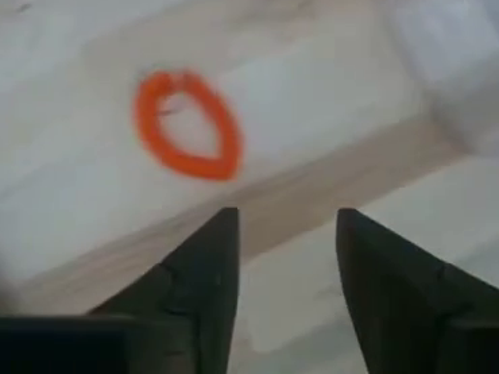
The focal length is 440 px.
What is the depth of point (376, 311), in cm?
8.1
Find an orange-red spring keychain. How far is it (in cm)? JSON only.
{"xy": [162, 84], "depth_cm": 22.2}
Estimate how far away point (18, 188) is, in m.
0.219
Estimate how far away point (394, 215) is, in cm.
22.0
